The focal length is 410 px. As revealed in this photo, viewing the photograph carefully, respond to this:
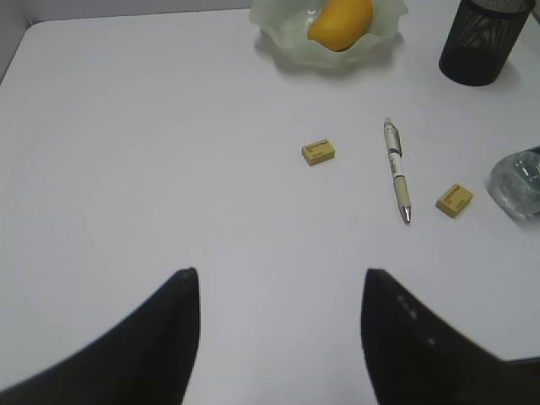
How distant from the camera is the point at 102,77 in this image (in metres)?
0.561

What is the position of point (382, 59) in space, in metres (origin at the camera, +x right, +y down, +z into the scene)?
(0.157, -0.177, 0.580)

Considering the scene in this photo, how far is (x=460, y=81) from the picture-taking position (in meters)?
0.544

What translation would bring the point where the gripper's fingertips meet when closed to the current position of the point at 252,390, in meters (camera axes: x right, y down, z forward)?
(-0.015, 0.121, 0.194)

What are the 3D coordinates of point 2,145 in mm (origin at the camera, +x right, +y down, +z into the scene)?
(-306, -48, 481)

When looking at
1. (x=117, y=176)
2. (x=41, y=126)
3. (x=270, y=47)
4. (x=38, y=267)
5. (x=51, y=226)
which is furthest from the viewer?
(x=270, y=47)

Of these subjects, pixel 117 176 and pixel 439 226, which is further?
pixel 117 176

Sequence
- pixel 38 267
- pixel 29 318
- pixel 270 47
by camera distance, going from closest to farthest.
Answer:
pixel 29 318 < pixel 38 267 < pixel 270 47

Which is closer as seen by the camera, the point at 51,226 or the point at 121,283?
the point at 121,283

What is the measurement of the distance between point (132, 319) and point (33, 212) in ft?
1.281

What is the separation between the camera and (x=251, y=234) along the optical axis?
0.402 metres

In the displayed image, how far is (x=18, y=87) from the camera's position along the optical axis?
0.548m

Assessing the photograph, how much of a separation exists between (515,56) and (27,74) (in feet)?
2.201

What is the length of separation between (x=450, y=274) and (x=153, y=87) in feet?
1.366

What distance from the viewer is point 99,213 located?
1.371 ft

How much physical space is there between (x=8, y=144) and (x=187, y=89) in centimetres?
21.7

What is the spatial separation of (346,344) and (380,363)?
0.825ft

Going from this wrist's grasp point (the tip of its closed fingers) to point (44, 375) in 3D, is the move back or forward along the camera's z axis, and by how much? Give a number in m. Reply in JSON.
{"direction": "back", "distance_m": 0.052}

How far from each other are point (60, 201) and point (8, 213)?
0.161 ft

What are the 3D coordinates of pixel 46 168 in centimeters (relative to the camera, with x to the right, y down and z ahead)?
(-24.4, -2.0, 45.7)

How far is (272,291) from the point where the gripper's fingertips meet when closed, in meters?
0.251

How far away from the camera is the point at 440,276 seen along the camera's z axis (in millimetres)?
373

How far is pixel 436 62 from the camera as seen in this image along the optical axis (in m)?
0.575

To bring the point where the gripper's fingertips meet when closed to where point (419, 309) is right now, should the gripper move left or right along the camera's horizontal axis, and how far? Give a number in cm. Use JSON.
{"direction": "right", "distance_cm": 3.1}

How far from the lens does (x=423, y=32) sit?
62.3 cm

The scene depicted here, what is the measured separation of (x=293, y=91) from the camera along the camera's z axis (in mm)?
539
